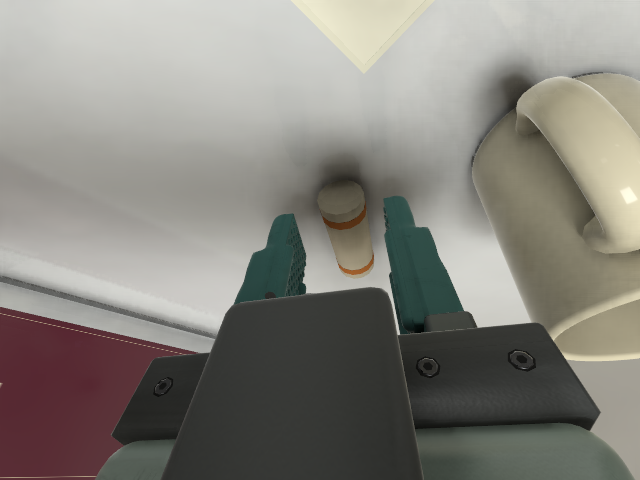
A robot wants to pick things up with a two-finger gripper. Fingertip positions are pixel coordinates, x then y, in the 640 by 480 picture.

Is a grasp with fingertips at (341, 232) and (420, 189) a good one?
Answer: No

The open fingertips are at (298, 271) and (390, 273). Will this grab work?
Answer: No

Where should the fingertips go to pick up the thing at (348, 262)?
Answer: [[313, 231], [385, 220]]

